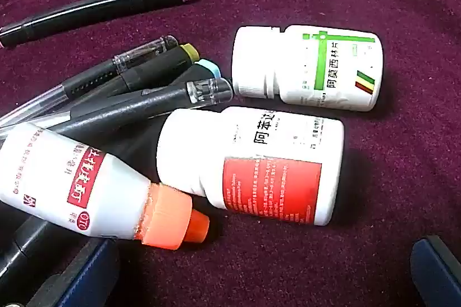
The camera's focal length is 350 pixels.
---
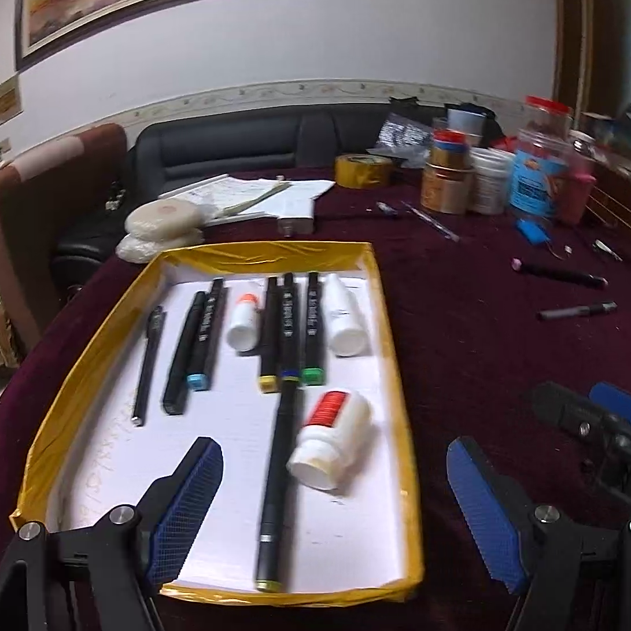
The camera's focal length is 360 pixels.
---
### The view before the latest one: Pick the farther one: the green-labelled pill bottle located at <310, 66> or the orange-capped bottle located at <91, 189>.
The green-labelled pill bottle

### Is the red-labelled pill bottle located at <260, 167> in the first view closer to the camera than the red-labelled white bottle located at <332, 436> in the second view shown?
Yes

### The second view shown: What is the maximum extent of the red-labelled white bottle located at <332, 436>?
About 0.061 metres

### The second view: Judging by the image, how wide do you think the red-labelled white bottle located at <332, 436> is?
About 0.037 metres

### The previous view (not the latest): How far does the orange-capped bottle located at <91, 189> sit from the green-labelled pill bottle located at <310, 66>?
About 0.087 metres

